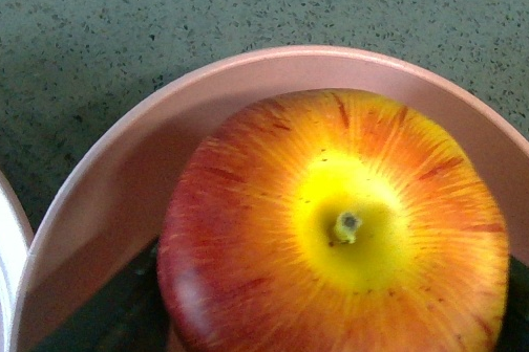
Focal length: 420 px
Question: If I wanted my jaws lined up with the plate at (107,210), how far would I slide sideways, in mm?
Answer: 50mm to the left.

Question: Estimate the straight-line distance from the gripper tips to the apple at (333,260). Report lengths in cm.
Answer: 3.1cm.

